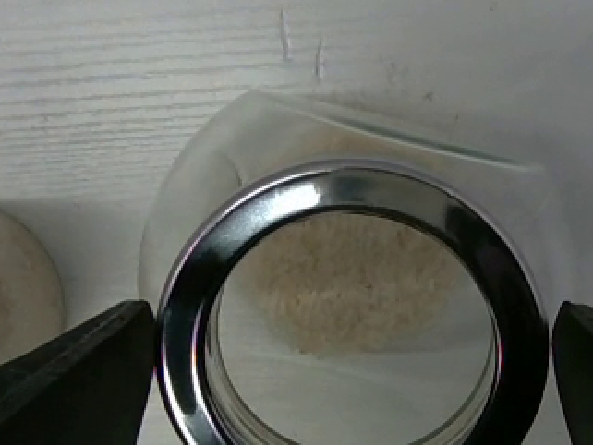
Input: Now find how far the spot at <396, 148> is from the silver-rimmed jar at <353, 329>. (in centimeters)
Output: Approximately 5.8 cm.
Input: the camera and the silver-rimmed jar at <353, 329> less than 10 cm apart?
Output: No.
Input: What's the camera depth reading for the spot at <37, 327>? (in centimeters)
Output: Approximately 21.7 cm.
